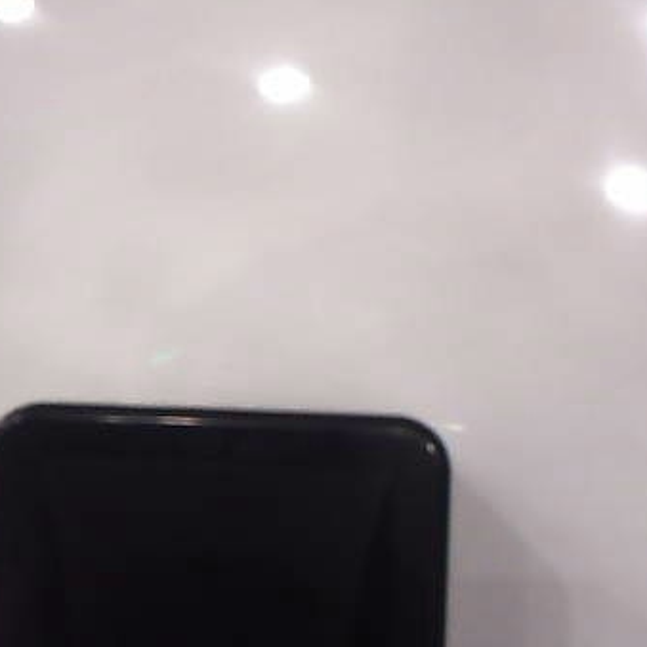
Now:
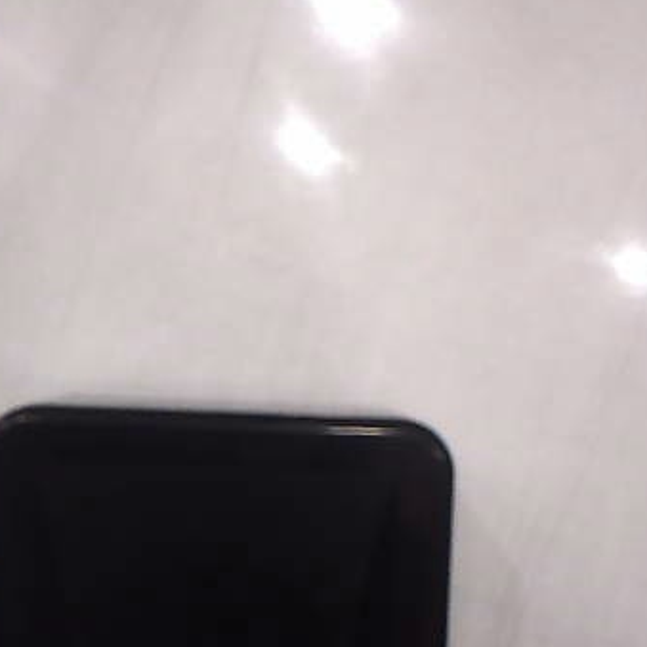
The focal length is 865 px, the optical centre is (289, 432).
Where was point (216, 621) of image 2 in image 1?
moved
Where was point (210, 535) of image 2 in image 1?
moved
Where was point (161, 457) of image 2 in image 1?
moved
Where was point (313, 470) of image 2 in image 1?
moved
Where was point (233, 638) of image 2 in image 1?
moved
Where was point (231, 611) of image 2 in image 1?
moved
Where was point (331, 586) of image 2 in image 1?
moved
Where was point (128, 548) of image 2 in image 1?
moved
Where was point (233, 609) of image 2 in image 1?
moved
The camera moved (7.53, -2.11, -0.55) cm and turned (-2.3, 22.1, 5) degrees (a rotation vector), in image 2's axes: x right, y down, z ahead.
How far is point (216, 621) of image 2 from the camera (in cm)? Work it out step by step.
Same point in image 1: it moved, so can't triangulate
Depth by eye ≈ 10.0 cm
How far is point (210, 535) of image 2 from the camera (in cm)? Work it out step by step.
Same point in image 1: it moved, so can't triangulate
Depth by eye ≈ 9.9 cm
